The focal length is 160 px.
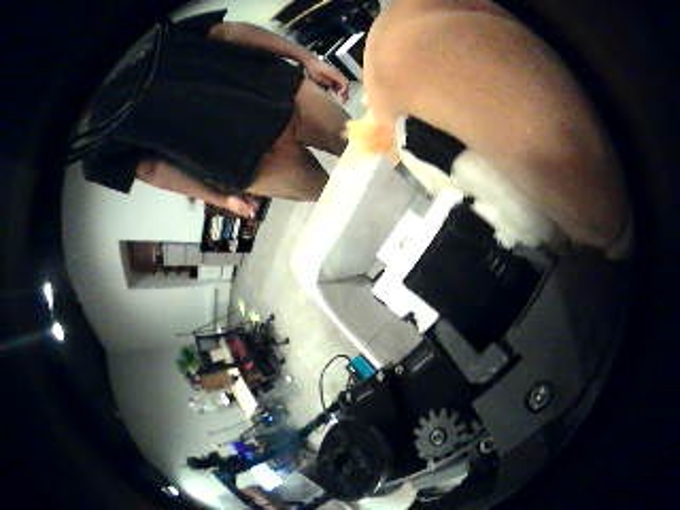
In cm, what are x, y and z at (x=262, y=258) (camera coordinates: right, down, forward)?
(-115.4, 10.8, 219.2)

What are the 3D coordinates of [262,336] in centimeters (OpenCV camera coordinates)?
(-119.7, 131.1, 208.9)

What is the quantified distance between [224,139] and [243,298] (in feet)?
10.346

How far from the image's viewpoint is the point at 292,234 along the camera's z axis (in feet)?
5.828

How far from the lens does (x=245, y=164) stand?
28.4cm

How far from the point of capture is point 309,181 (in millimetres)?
440

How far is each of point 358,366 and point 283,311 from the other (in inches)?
65.15

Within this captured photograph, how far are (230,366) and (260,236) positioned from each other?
177.4 centimetres

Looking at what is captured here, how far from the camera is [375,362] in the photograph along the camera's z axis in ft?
0.544

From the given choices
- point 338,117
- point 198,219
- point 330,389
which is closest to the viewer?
point 338,117

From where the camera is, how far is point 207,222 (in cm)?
171.9

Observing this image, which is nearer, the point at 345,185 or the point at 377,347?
the point at 377,347

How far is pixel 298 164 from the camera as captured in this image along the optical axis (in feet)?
1.260

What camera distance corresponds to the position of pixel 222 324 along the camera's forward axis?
2.988 m

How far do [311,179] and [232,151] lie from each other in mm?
236

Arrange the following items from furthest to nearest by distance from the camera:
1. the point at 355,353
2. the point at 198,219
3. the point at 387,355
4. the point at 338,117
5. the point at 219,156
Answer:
the point at 198,219 → the point at 355,353 → the point at 338,117 → the point at 219,156 → the point at 387,355

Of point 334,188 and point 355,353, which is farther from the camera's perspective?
point 355,353

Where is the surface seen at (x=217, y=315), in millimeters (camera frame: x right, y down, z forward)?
(-2765, 1454, 2847)

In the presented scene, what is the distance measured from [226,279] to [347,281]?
3.387m

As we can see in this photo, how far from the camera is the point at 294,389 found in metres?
1.759

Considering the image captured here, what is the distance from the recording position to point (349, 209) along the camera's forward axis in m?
0.197

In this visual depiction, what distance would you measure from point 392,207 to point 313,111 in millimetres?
314

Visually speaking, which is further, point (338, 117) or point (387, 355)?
point (338, 117)
